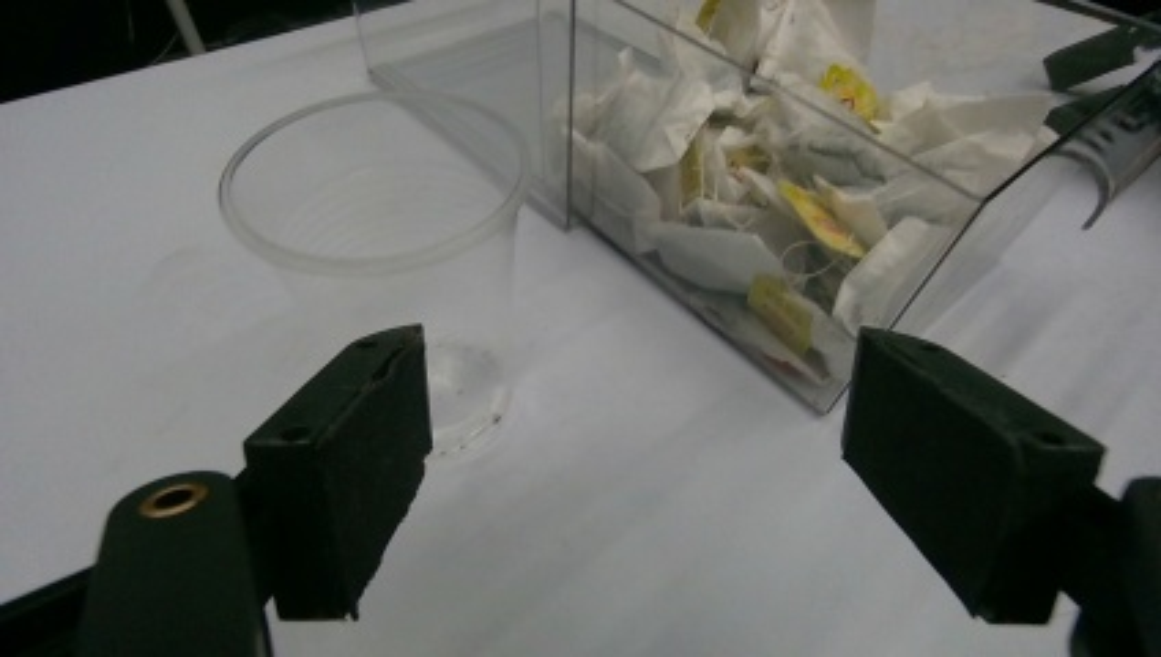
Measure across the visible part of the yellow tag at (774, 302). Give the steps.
Physical size ≈ 2.6 cm
Edge pixels: (753, 281), (809, 338)
Apparent size = sqrt((809 - 753)^2 + (338 - 281)^2) = 80 px
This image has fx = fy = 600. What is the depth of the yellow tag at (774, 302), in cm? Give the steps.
Depth = focal length * physical size / apparent size = 600 * 2.6 / 80 = 19.5 cm
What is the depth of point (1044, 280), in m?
0.261
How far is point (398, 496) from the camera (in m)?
0.088
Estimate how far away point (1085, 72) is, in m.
0.328
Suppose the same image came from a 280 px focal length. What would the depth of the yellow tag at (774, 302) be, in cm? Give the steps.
Depth = focal length * physical size / apparent size = 280 * 2.6 / 80 = 9.1 cm
